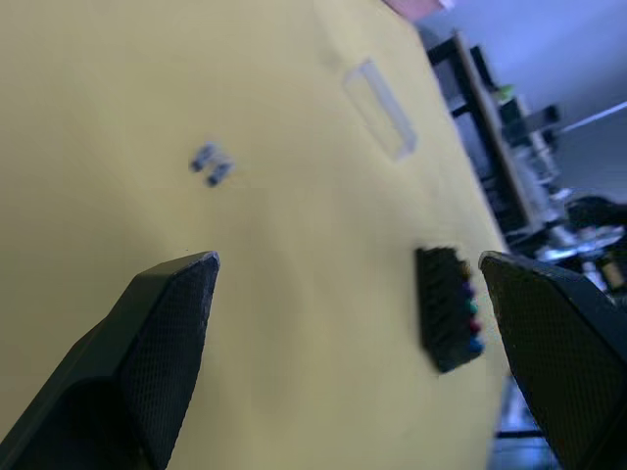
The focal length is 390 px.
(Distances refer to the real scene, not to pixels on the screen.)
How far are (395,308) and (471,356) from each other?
7.4cm

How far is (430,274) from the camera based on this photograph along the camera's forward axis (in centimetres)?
32.4

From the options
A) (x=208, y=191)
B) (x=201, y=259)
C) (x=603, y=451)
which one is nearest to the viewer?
(x=603, y=451)

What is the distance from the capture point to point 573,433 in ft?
0.212

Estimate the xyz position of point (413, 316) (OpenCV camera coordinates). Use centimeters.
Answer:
(8.1, 6.7, 30.3)

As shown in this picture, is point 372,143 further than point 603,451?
Yes

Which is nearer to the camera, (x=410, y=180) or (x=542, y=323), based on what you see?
(x=542, y=323)

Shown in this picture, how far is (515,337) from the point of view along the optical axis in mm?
83

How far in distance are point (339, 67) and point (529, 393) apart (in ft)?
1.097

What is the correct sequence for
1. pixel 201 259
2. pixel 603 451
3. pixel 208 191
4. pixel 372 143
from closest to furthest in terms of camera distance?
1. pixel 603 451
2. pixel 201 259
3. pixel 208 191
4. pixel 372 143

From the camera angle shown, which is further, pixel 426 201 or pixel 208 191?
pixel 426 201

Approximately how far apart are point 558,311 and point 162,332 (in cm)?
7.1

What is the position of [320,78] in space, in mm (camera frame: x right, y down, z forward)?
(7, -126, 316)

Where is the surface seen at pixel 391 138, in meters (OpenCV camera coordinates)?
(0.080, -0.094, 0.386)

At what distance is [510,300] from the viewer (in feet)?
0.284

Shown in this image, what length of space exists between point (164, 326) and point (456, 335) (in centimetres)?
26.3

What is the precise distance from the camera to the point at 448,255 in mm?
328

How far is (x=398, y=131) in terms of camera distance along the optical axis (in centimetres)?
38.9

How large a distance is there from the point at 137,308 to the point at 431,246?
1.157 ft

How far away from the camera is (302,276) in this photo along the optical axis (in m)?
0.203

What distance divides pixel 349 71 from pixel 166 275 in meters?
0.337

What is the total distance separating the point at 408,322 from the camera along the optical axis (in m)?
0.291

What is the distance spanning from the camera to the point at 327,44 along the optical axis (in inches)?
13.87
